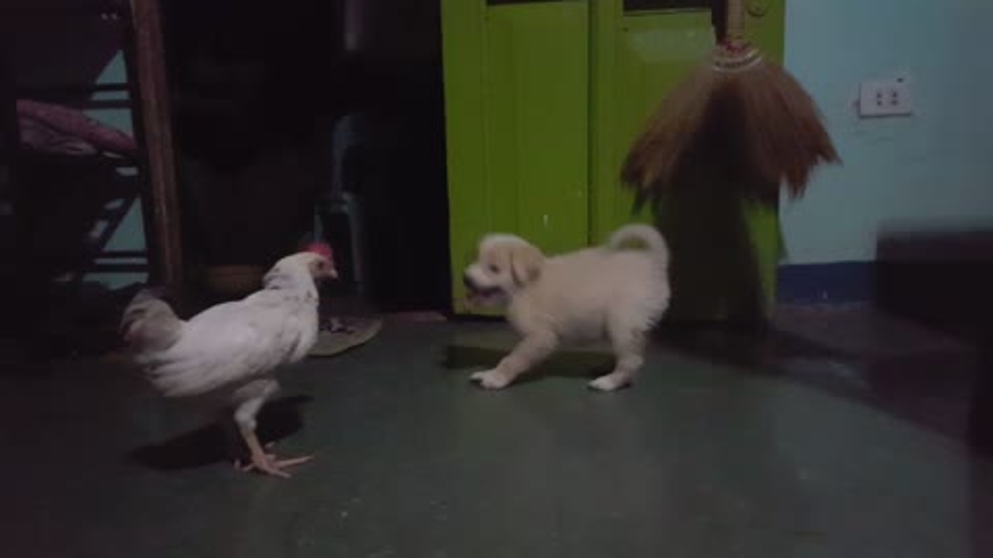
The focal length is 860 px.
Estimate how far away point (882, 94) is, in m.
2.15
